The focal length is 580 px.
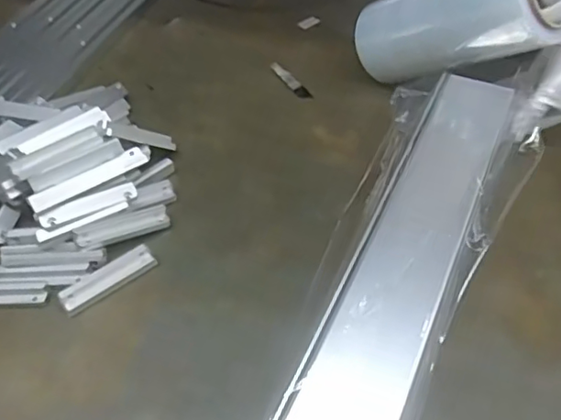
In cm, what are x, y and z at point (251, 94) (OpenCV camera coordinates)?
(-3.9, -15.7, 78.6)

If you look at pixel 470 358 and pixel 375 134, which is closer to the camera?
pixel 470 358

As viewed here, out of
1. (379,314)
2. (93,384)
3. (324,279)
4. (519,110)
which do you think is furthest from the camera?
(519,110)

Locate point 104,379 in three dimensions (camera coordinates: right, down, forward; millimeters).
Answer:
(-158, 152, 517)

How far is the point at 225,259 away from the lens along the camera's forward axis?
1.983 ft

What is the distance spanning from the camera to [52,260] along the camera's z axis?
0.59 metres

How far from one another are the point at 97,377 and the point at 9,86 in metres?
0.47

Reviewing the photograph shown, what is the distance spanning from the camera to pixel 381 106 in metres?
0.75

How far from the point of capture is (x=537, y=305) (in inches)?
22.13

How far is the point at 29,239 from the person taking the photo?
24.35 inches

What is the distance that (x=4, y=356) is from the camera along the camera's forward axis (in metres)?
0.54

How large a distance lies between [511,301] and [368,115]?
0.30m

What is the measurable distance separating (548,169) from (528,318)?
22.6cm

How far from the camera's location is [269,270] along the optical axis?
0.59 m

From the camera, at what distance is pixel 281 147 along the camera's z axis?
0.73m

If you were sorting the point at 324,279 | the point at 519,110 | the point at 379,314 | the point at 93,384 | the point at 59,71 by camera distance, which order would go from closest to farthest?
the point at 379,314 → the point at 93,384 → the point at 324,279 → the point at 519,110 → the point at 59,71

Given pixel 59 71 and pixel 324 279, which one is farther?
pixel 59 71

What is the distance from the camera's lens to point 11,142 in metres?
0.61

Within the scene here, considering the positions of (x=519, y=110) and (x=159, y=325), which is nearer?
(x=159, y=325)

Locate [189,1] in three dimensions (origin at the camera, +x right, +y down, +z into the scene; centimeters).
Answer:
(-36.3, -83.1, 230.0)

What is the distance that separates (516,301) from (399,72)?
322 mm

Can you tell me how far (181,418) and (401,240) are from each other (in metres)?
0.24

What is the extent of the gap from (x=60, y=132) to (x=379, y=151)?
1.198ft
